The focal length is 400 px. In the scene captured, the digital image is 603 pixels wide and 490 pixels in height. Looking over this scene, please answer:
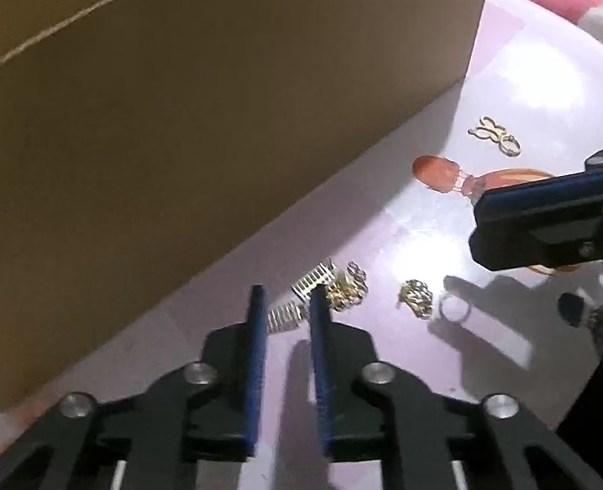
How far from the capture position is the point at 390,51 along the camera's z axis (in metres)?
0.136

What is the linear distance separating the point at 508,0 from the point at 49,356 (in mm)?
363

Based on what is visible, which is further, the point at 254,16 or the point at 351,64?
the point at 351,64

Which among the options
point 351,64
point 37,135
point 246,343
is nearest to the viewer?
point 37,135

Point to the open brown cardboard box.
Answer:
(168,123)

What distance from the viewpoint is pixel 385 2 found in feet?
0.372

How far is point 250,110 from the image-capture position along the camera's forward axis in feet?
0.356

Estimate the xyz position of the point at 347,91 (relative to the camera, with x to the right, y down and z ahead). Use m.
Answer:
(0.017, -0.054, 0.136)

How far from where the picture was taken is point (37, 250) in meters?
0.087

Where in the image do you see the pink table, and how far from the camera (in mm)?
[533, 58], 211 mm

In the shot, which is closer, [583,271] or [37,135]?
[37,135]

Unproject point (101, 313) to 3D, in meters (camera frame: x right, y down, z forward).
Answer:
(-0.068, 0.025, 0.124)

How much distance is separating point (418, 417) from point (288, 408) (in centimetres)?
6.8

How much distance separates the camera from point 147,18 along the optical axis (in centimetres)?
6.6

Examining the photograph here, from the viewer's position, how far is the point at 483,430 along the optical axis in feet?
0.219

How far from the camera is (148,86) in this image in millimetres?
79

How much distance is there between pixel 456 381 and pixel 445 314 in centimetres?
2.6

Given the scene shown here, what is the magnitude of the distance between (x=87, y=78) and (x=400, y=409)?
8.9 centimetres

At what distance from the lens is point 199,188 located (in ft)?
0.383
